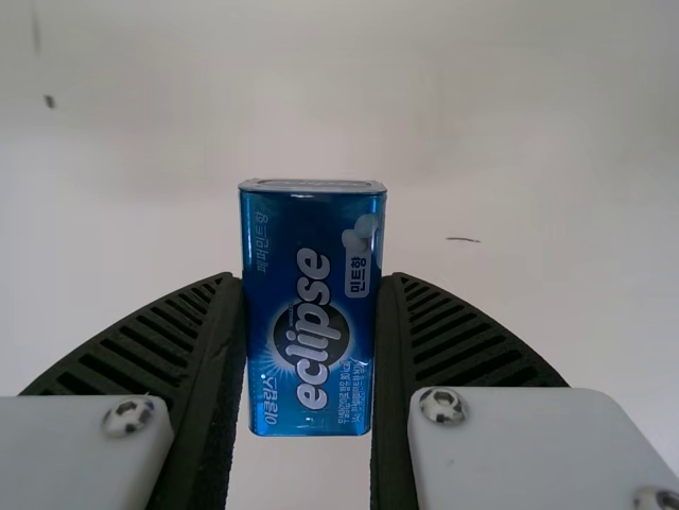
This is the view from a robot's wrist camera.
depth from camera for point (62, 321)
Point (62, 321) sits about 23.6cm away.
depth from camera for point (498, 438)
Point (498, 438) sits about 6.1cm away.
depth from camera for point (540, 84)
Point (540, 84) sits about 27.3cm away.
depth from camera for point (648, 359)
Point (648, 359) sits about 30.8cm away.
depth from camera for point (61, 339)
Point (61, 339) sits about 23.7cm away.
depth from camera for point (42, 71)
Point (42, 71) sits about 22.2cm away.
